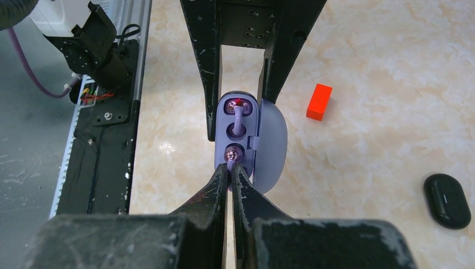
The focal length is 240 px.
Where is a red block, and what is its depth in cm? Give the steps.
Position in the image: (320, 101)
Endpoints: (312, 118), (324, 85)
Apparent size = √((324 - 312)² + (118 - 85)²) = 35 px
True size ≈ 5.5 cm
Distance = focal length · true size / apparent size = 240 · 5.5 / 35 = 37.7 cm
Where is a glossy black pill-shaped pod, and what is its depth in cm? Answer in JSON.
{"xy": [446, 200], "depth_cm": 29.0}
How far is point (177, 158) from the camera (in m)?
0.392
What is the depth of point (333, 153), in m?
0.357
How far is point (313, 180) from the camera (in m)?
0.346
